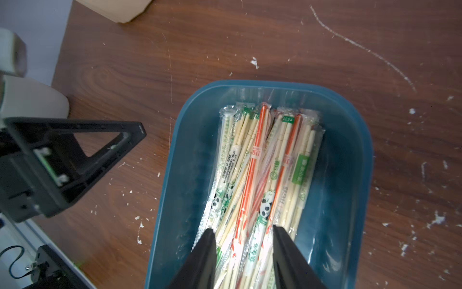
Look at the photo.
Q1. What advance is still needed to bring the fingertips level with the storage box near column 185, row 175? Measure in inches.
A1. 3.4 inches

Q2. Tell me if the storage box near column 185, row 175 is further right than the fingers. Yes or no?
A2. no

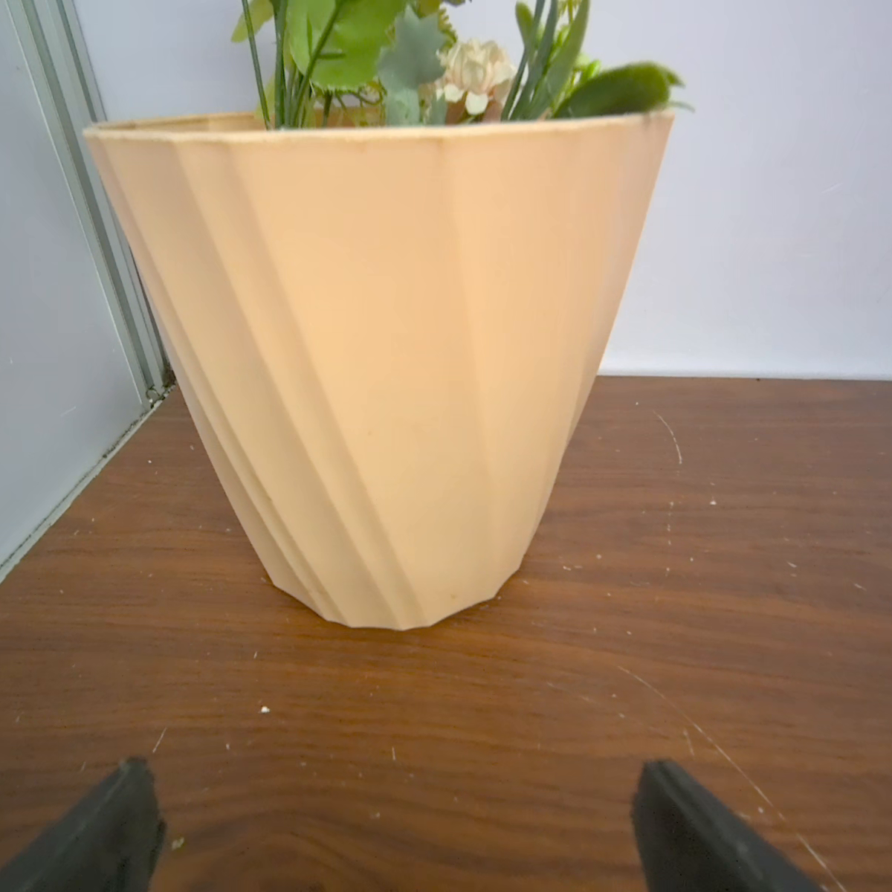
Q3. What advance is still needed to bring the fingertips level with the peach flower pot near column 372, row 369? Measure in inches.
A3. 3.2 inches

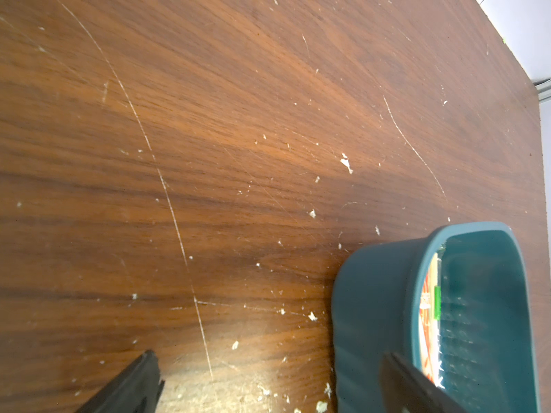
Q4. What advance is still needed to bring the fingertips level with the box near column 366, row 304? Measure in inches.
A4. 1.3 inches

